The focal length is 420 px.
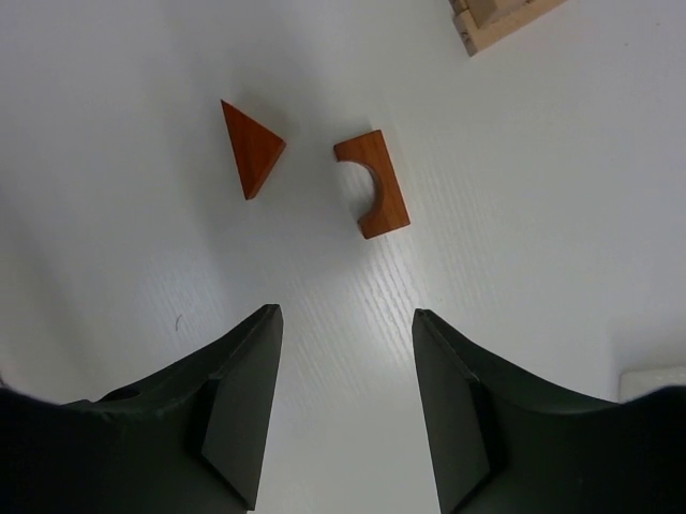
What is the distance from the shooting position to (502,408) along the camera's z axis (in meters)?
0.07

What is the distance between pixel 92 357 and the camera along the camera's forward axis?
0.29m

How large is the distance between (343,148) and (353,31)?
79 mm

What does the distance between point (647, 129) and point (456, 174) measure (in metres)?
0.14

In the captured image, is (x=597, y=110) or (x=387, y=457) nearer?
(x=597, y=110)

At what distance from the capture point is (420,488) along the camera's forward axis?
0.32 meters

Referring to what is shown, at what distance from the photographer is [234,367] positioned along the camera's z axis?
0.10m

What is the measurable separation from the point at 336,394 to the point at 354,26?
0.25 metres

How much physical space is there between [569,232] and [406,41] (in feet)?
0.56

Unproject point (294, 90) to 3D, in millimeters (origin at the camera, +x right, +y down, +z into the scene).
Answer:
(-36, -109, 265)

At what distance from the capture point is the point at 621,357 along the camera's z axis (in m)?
0.31

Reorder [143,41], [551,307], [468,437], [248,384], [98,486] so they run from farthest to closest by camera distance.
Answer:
[551,307], [143,41], [248,384], [468,437], [98,486]

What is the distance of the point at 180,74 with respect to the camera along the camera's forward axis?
0.26 metres

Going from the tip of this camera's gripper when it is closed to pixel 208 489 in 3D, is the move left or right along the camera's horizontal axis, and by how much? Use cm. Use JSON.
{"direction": "left", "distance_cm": 2.5}

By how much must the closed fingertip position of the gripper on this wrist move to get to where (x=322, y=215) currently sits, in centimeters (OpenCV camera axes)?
(-1.6, -5.2, 13.2)

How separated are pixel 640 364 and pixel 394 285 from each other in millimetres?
200

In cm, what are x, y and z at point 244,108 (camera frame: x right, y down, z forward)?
(-6.7, -9.7, 26.5)

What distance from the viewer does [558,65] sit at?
27.3 cm

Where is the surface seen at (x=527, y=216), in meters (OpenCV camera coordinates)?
(0.122, -0.031, 0.290)

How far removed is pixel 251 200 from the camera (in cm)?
27.6

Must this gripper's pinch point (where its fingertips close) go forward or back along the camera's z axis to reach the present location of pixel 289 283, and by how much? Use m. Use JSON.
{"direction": "forward", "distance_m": 0.138}

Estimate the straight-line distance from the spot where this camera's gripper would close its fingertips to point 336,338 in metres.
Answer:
0.15

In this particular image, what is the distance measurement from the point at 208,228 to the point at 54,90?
0.12m

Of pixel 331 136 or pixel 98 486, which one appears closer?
pixel 98 486

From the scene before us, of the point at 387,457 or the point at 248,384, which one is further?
the point at 387,457

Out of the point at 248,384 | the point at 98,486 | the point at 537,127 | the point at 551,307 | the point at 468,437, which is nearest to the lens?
the point at 98,486

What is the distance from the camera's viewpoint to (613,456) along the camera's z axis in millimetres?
45
